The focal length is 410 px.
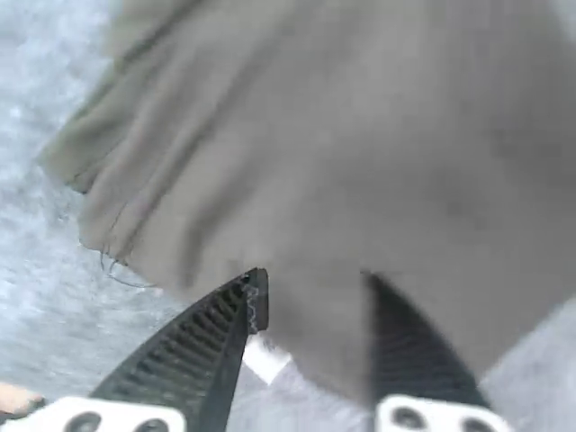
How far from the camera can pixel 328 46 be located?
156mm

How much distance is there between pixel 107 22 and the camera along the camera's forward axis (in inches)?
5.74

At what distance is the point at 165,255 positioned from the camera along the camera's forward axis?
0.177 metres

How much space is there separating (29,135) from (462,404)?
17.5 centimetres

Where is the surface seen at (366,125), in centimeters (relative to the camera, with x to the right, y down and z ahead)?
(3.2, -3.4, 16.1)

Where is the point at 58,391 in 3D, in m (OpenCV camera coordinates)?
(-0.121, 0.096, 0.219)

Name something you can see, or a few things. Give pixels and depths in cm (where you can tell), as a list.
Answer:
- small white tag (266,359): 20.7 cm
- olive shirt (341,154)

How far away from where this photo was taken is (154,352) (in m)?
0.092

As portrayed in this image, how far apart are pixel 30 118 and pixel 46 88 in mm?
15

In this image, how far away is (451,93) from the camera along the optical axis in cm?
15.9

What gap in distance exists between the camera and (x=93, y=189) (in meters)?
0.174

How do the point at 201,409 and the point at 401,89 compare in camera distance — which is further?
the point at 401,89

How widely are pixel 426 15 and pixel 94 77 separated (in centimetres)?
12.4

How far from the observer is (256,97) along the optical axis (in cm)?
15.4

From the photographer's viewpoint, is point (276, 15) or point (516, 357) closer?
point (276, 15)

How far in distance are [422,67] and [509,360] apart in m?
0.149

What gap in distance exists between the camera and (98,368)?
0.215m

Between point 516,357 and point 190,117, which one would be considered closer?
point 190,117
